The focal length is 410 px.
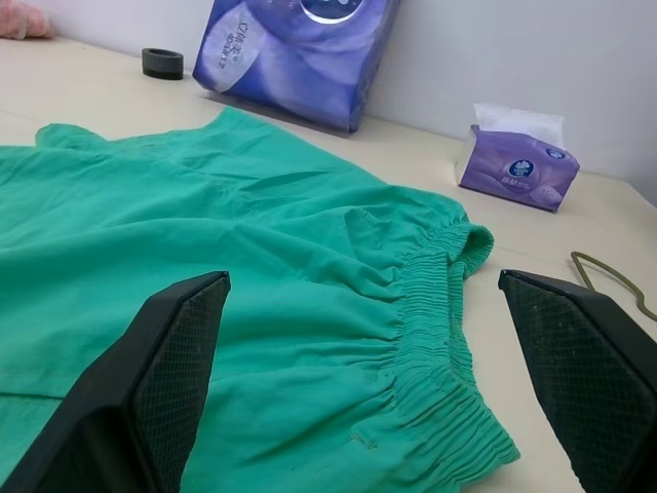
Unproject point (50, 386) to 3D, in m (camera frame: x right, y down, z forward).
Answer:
(-0.106, 0.055, 0.155)

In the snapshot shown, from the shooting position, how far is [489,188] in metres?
0.47

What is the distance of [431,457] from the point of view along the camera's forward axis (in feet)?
0.50

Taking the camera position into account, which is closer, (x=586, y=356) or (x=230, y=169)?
(x=586, y=356)

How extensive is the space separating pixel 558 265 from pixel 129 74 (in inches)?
25.22

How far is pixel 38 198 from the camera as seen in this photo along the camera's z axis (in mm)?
272

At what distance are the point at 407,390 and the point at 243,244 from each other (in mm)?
118

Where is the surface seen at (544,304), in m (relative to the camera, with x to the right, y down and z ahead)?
(0.046, 0.012, 0.084)

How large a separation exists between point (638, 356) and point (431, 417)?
0.12 meters

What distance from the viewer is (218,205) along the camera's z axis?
0.30m

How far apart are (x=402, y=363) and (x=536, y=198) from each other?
0.36 metres

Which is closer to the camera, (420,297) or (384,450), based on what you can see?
(384,450)

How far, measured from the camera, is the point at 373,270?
24.8cm

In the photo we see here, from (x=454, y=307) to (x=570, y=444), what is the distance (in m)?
0.17

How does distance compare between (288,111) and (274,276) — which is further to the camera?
(288,111)

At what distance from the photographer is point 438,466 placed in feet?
0.50

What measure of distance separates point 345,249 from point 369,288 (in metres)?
0.03

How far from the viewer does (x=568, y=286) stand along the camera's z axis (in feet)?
0.27

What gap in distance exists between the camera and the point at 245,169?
35.6 centimetres

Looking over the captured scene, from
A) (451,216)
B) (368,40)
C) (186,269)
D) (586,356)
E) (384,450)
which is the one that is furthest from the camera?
(368,40)

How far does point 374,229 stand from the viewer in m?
0.30

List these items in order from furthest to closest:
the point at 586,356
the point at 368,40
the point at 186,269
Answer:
the point at 368,40
the point at 186,269
the point at 586,356

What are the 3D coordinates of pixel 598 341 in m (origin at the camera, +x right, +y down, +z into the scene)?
(0.047, 0.016, 0.067)
